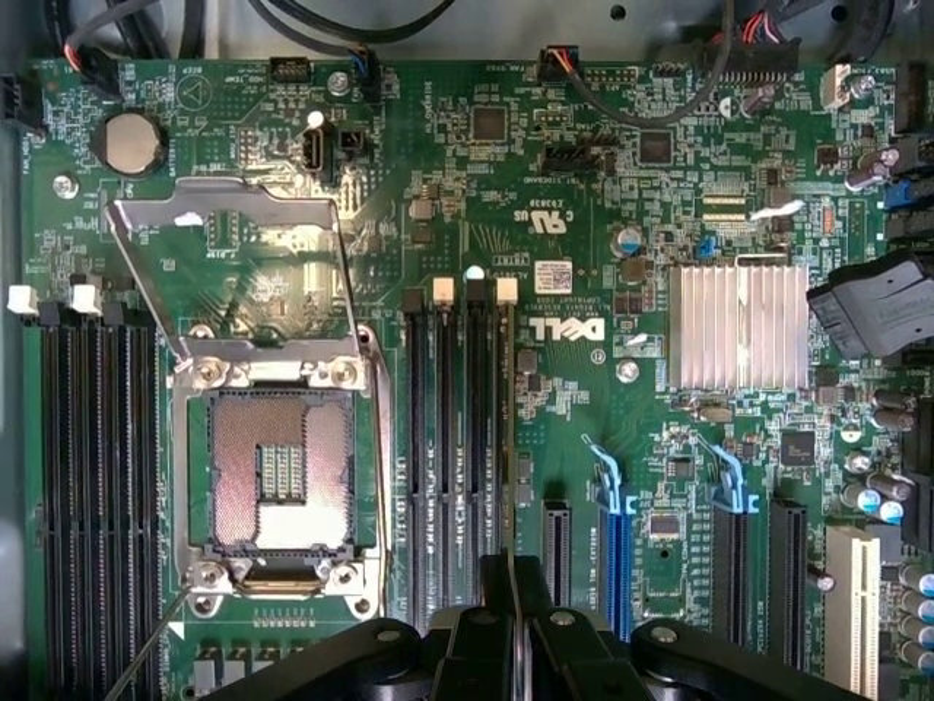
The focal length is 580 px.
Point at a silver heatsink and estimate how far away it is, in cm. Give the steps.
Position in the image: (737, 317)
Edges: (670, 327), (807, 327)
Span in the image = 807 - 670 = 137 px
Real span: about 4.5 cm
Distance from the camera = focal length * real span / span in the image = 580 * 4.5 / 137 = 19.1 cm
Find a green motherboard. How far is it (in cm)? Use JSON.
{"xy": [559, 269], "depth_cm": 20.3}
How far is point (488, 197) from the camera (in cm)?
20.2
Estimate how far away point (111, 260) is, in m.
0.201
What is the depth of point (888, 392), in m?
0.203
